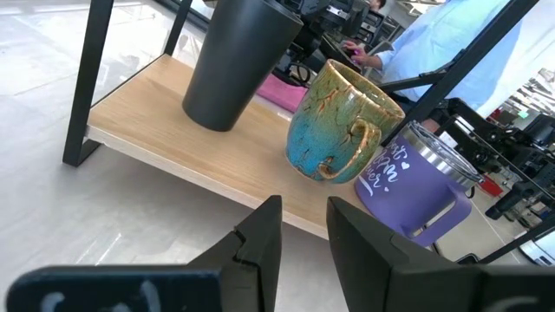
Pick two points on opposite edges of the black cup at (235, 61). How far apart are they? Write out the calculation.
True size ~ 6.1 cm
Opposite edges: (205, 40), (263, 81)
Size in pixels = sqrt((263 - 205)**2 + (81 - 40)**2) = 71 px
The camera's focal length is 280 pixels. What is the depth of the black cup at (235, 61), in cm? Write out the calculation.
Depth = focal length * true size / size in pixels = 280 * 6.1 / 71 = 24.1 cm
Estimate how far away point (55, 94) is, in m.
0.265
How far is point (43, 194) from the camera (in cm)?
19.9
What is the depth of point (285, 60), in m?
0.662
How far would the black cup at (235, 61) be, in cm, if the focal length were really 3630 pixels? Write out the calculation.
Depth = focal length * true size / size in pixels = 3630 * 6.1 / 71 = 311.9 cm
